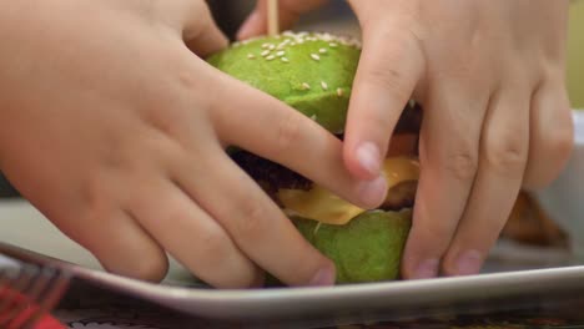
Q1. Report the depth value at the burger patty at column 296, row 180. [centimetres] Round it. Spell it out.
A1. thirty-four centimetres

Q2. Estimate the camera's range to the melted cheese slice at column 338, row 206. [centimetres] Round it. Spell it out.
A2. thirty-four centimetres

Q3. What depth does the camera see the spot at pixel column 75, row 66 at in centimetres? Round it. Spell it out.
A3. thirty-one centimetres

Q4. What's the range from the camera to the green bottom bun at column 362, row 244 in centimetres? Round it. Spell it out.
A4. thirty-four centimetres

